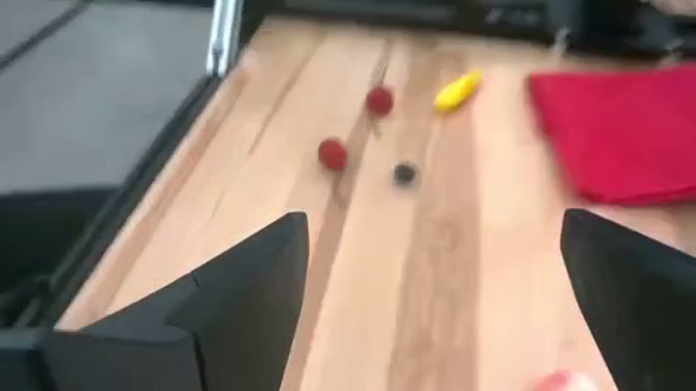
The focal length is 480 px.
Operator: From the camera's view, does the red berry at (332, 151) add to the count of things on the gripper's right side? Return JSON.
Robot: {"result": "no"}
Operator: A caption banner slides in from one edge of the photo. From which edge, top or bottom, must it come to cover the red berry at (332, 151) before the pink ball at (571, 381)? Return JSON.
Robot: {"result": "top"}
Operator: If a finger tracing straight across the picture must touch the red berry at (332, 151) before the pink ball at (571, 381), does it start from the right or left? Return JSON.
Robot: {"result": "left"}
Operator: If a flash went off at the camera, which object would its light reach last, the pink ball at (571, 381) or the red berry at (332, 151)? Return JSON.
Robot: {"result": "the red berry"}
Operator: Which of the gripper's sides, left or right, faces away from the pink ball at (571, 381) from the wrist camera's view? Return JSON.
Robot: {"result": "left"}
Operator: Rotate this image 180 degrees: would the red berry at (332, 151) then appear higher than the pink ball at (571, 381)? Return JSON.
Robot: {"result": "no"}
